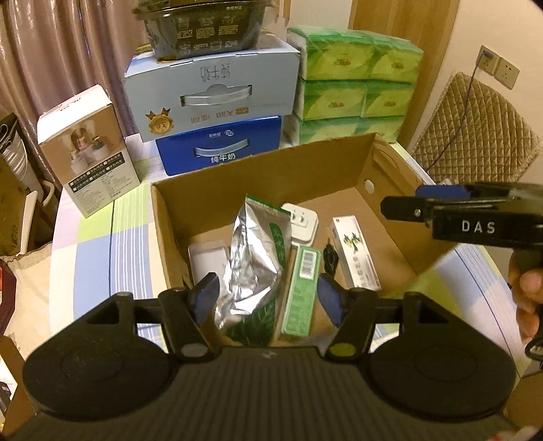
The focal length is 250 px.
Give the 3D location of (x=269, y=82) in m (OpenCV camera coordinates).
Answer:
(-0.001, -0.217, 0.369)

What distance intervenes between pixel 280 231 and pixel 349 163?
16.7cm

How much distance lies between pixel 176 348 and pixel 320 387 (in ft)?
0.13

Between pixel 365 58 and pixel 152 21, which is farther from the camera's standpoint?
pixel 365 58

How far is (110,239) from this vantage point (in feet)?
1.21

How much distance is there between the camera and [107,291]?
316 mm

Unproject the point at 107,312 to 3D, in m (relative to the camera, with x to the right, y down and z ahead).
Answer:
(-0.060, 0.035, 0.075)

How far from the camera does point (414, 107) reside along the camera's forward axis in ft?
2.84

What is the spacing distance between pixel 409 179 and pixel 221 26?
346 millimetres

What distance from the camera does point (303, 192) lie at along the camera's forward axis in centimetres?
40.9

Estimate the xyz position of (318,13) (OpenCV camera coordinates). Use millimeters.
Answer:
(126, -537, 500)

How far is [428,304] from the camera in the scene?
3.06 inches

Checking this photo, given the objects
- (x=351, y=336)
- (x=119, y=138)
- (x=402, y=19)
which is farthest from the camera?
(x=402, y=19)

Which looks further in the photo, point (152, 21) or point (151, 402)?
point (152, 21)

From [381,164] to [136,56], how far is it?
0.46m

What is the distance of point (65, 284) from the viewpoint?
308 millimetres

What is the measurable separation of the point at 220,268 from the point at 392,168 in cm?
29.5

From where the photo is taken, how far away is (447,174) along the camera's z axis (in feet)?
2.61

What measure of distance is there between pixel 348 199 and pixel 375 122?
20.3 centimetres

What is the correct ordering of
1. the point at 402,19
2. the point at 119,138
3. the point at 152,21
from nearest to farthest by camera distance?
the point at 152,21 < the point at 119,138 < the point at 402,19

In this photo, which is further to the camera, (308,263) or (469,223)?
(308,263)

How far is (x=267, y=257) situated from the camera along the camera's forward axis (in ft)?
0.98

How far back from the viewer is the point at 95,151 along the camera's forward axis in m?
0.33
